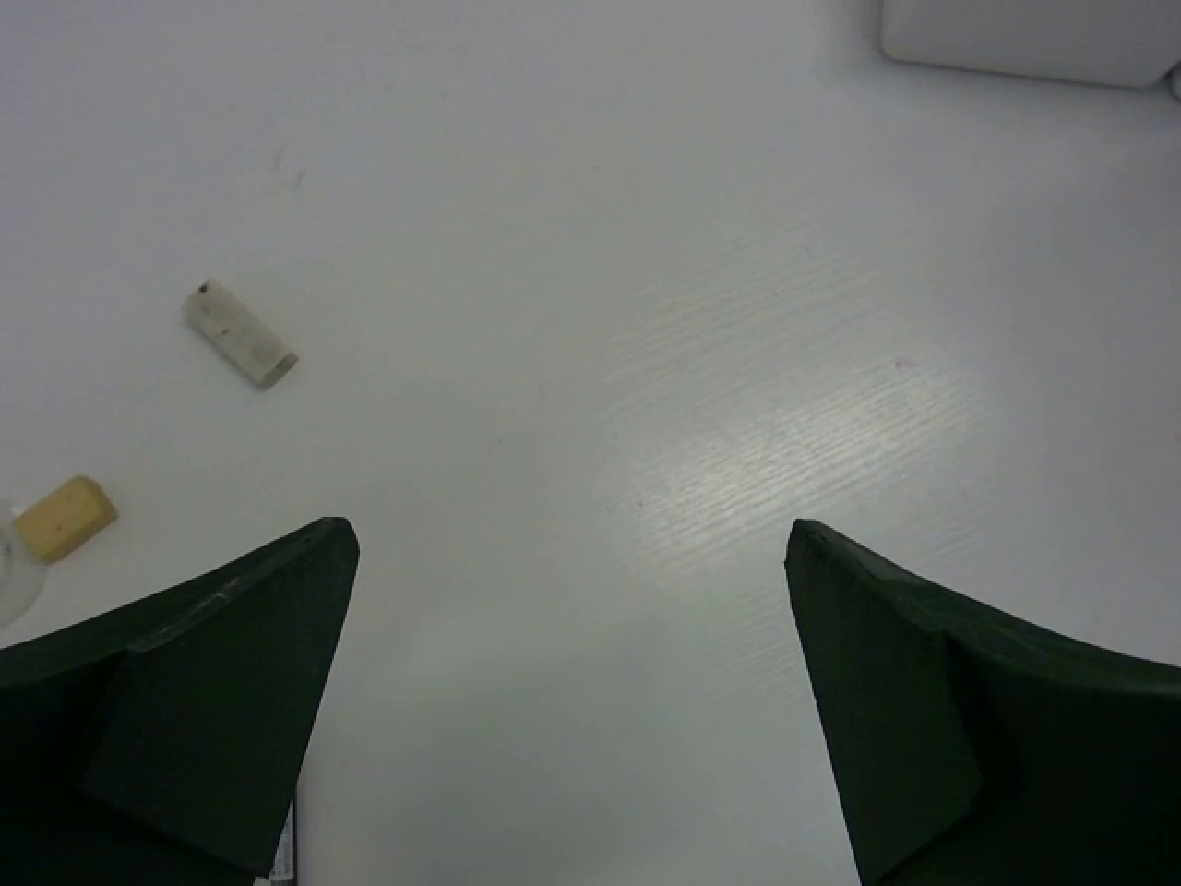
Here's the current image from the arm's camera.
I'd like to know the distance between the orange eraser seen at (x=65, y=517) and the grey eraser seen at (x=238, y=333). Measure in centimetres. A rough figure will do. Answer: 11 cm.
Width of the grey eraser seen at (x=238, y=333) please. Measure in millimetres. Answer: 23 mm.
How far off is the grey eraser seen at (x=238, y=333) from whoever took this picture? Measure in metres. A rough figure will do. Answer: 0.32 m.
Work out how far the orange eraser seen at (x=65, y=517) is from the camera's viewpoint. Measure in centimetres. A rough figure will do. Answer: 30 cm.
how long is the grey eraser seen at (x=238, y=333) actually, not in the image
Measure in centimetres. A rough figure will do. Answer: 6 cm.
